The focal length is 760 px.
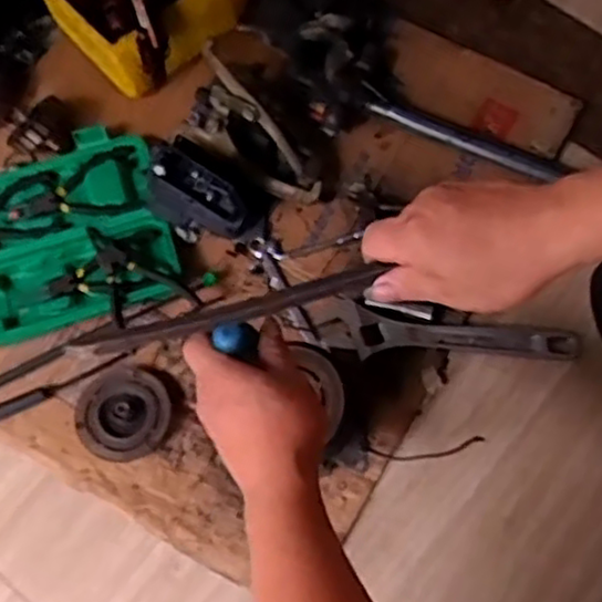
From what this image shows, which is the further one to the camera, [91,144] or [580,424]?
[91,144]

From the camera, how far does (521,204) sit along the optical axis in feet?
1.393

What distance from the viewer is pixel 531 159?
2.984ft

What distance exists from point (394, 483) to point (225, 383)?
1.372ft

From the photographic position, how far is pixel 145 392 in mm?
872

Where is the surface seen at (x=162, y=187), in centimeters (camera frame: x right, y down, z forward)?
(-15.4, -12.7, 89.8)

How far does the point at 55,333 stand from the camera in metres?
0.913

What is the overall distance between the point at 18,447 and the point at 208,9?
0.564 m

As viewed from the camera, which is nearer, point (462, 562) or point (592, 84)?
point (462, 562)

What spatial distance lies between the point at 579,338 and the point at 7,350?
0.661 meters

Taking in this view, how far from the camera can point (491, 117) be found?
976mm

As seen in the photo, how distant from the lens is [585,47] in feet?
3.356

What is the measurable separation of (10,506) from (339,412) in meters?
0.416

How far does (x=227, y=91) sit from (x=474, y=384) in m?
0.446

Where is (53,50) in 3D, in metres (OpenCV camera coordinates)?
(-0.309, -0.316, 1.031)

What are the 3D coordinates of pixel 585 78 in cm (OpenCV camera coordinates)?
(38.1, -29.6, 99.8)

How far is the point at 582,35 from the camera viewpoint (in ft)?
3.411

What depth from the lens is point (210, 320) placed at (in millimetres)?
469

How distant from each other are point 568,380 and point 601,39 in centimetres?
50.5

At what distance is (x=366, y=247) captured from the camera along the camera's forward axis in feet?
1.537
